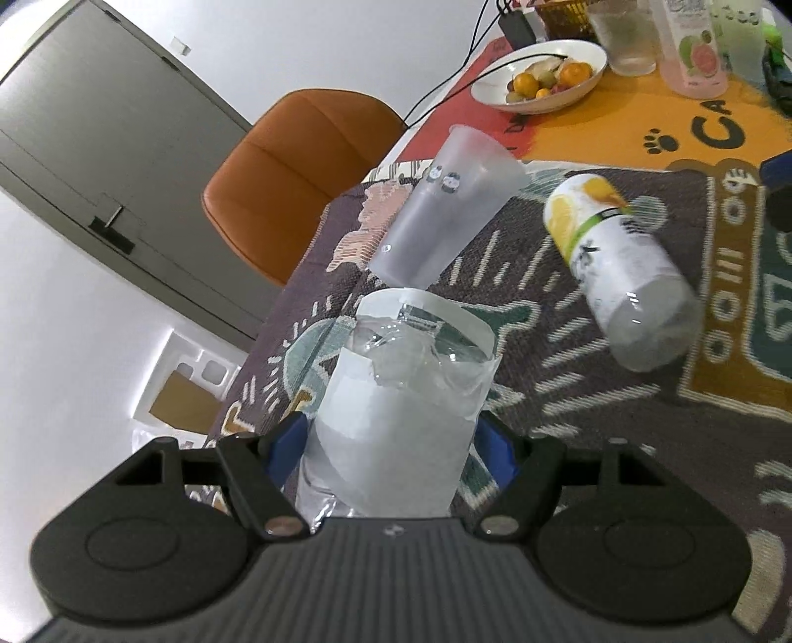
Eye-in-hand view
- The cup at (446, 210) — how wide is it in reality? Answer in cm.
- 6.7 cm
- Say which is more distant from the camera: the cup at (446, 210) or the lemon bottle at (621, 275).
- The cup
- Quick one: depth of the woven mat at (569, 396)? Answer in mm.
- 213 mm
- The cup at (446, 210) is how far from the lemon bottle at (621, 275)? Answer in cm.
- 15.6 cm
